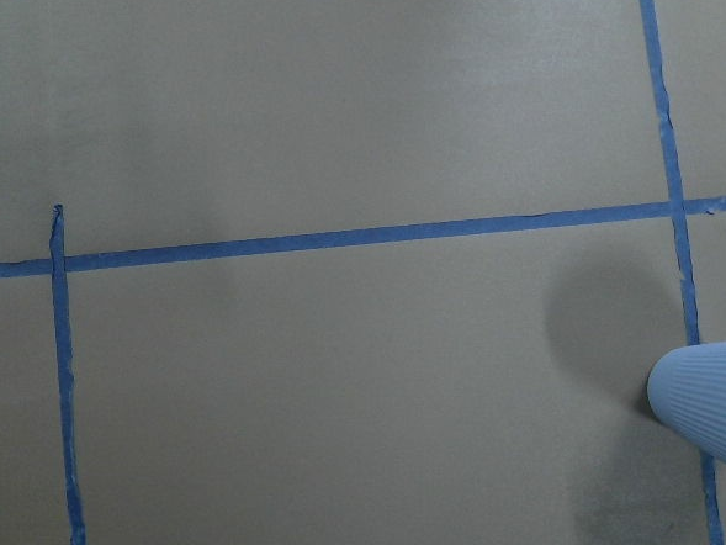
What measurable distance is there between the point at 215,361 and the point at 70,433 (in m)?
0.098

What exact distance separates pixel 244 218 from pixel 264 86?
8.7 centimetres

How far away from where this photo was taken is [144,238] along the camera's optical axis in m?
0.365

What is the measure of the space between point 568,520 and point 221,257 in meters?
0.277

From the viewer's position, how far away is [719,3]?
1.287 ft

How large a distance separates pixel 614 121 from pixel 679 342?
15.2 cm

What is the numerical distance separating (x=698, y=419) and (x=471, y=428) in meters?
0.127

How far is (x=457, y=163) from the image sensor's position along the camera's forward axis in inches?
14.81

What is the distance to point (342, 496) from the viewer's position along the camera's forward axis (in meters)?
0.357

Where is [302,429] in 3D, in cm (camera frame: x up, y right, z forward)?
(-9.9, -3.8, 35.9)

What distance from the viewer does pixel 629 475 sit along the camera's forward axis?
0.365 m

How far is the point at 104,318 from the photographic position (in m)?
0.360

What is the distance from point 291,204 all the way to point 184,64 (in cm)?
11.5

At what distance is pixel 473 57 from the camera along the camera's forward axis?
0.382 meters

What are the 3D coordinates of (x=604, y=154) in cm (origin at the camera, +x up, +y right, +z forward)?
(7.8, 16.0, 38.1)

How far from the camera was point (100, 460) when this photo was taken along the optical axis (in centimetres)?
35.3

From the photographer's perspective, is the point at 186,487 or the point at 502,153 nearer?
the point at 186,487

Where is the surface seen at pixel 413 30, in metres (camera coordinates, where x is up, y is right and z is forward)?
(0.160, 0.033, 0.382)

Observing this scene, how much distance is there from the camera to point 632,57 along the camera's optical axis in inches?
15.23
